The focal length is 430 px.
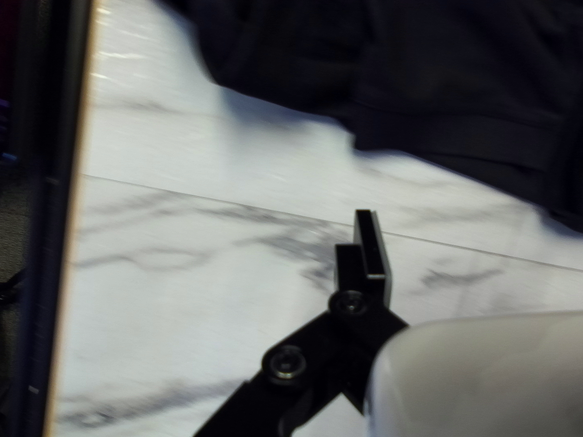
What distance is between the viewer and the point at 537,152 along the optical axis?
0.966 feet

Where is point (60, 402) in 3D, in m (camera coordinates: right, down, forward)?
(-0.150, 0.120, 0.286)

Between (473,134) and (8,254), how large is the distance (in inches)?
47.95

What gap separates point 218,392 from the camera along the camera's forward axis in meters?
0.308

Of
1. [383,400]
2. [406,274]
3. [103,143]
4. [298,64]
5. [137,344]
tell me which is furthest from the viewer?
[406,274]

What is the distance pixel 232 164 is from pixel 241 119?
28mm

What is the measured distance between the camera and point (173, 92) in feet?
0.821

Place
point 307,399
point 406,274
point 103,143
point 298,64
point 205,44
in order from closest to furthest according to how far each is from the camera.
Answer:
point 307,399 < point 205,44 < point 298,64 < point 103,143 < point 406,274

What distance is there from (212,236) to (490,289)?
0.222 metres

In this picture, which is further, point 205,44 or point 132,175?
point 132,175

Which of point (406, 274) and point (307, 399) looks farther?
point (406, 274)

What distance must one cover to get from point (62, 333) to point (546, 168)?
350mm

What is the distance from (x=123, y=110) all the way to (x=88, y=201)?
0.188ft

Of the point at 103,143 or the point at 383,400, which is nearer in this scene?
the point at 383,400

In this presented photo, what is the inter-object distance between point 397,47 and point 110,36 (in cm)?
15.8

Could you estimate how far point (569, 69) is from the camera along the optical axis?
0.277 metres

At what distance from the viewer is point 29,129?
0.235m

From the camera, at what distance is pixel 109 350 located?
283 mm

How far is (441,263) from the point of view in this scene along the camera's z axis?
318mm

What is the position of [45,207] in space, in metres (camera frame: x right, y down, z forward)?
(-0.145, -0.007, 0.262)

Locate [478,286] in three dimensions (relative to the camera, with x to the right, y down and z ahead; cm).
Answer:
(14.9, 5.4, 33.1)

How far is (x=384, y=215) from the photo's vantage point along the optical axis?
29.8cm

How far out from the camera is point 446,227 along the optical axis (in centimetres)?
31.1
